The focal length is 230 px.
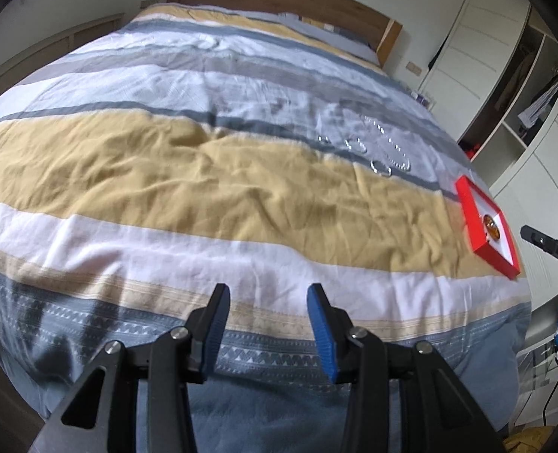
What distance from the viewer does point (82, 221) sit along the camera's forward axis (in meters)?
0.142

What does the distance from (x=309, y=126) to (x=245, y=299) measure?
0.291 metres

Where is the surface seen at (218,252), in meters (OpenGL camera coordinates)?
(-0.046, -0.020, -0.170)

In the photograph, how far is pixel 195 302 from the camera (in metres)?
0.135

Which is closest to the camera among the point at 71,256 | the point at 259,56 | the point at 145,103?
the point at 71,256

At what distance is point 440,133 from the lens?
656 mm

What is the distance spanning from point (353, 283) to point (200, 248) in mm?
135

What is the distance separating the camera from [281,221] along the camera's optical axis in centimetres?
20.9

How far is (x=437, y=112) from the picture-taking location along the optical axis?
56.76 inches

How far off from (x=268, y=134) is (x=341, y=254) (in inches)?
7.11

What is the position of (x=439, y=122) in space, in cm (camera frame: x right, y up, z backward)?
(135.5, 87.2, -144.1)

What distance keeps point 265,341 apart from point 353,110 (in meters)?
0.492

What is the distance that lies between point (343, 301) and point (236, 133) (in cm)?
22.9

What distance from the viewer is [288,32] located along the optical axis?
1.015 meters

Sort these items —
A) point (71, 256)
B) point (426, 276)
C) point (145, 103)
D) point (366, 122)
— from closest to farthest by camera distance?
point (71, 256), point (426, 276), point (145, 103), point (366, 122)

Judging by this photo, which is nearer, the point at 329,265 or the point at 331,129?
the point at 329,265

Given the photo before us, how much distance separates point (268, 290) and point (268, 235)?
47 mm

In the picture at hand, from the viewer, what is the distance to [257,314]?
0.148 metres

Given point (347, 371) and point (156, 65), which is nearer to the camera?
point (347, 371)

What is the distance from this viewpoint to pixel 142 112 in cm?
23.3

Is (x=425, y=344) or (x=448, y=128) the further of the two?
(x=448, y=128)

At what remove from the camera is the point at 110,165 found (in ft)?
0.588

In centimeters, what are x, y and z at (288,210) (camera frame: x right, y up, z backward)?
(0.9, 1.5, -21.8)
